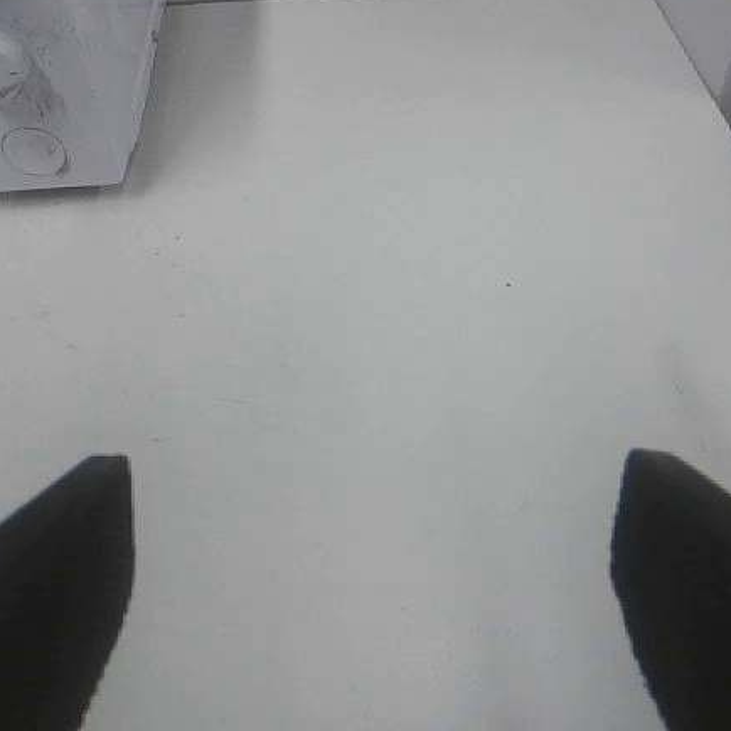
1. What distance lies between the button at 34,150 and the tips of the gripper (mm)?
443 mm
